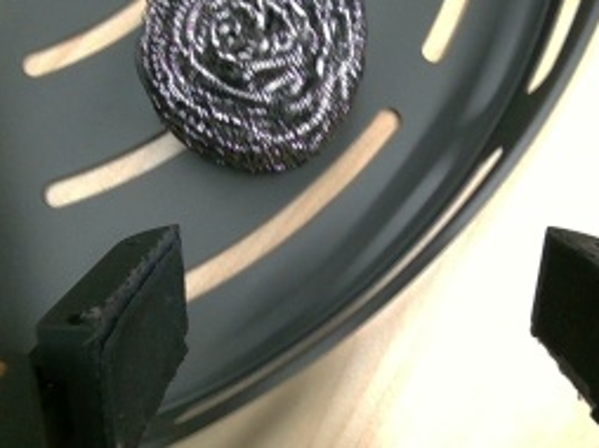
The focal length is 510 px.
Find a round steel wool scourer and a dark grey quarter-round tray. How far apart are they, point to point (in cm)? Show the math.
Round steel wool scourer: pixel (255, 29), depth ≈ 12.4 cm
Dark grey quarter-round tray: pixel (8, 130), depth ≈ 15.3 cm
Gap across the image ≈ 8.0 cm
Depth gap = 15.3 − 12.4 = 2.9 cm
Distance = √(gap across the image² + depth gap²) = √(8.0² + 2.9²) = 8.5 cm
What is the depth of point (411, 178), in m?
0.16
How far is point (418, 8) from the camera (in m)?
0.17
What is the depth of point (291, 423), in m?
0.15
